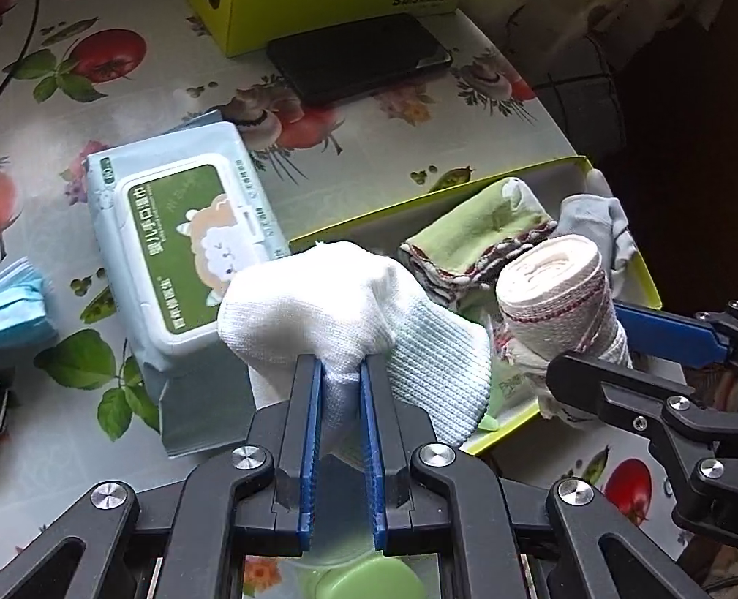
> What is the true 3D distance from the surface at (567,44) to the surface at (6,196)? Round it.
around 60 centimeters
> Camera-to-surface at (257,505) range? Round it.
around 7 centimeters
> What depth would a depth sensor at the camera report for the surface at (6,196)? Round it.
around 23 centimeters
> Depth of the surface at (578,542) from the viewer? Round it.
around 6 centimeters
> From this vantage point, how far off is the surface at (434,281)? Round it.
around 27 centimeters
